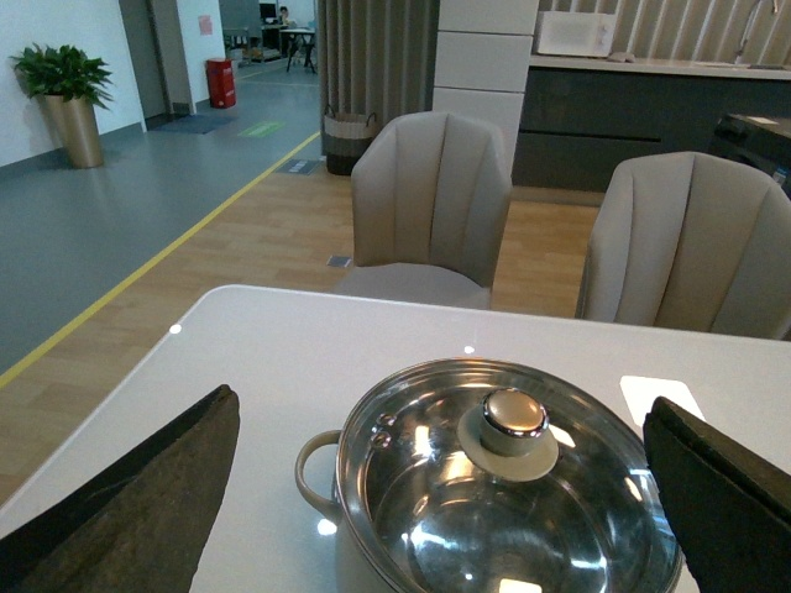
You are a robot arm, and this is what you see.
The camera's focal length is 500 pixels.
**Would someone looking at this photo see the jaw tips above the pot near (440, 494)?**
Yes.

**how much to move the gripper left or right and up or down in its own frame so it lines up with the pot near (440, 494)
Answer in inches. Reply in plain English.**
To center the pot near (440, 494) on the tool axis, the gripper moves 1.3 inches right and 11.5 inches down.

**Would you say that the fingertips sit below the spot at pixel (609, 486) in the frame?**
No.

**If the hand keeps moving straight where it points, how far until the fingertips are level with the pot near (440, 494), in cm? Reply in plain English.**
Along the gripper's pointing direction, the pot near (440, 494) lies ahead of the fingertips by 21.4 centimetres.

